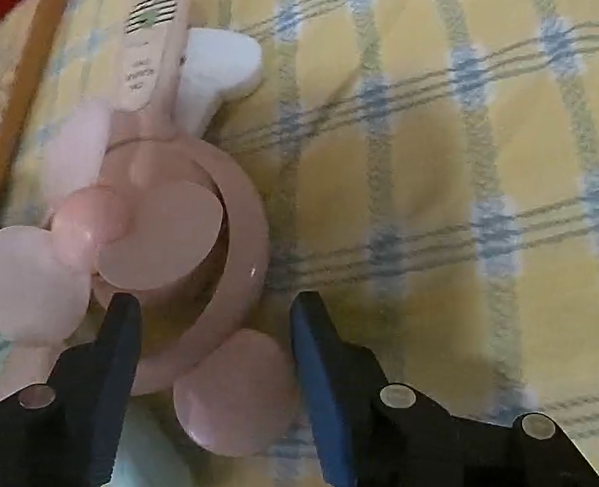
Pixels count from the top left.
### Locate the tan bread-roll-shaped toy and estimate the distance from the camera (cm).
There isn't a tan bread-roll-shaped toy in this view.

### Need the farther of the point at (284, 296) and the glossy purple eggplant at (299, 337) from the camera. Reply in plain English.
The camera can't see the glossy purple eggplant from here.

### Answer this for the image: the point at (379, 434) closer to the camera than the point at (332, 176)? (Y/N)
Y

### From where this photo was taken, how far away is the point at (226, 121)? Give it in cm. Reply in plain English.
From the look of it, the point at (226, 121) is 16.3 centimeters from the camera.

